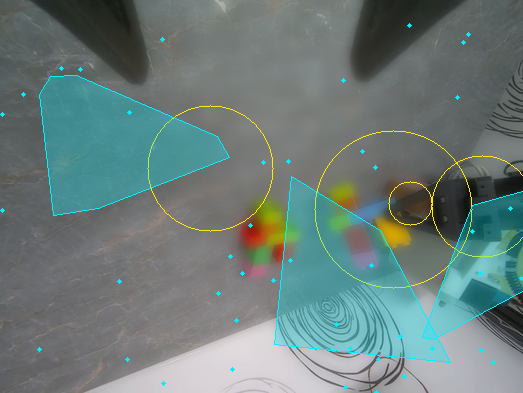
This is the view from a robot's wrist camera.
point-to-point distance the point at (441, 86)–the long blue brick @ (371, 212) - 298 millimeters.
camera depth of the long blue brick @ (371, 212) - 325 millimeters.
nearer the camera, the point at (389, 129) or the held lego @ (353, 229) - The held lego @ (353, 229).
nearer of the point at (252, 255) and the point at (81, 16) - The point at (81, 16).
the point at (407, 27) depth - 68 millimeters.
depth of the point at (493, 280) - 270 millimeters.
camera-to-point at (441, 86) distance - 430 millimeters.
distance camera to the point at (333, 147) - 370 millimeters.
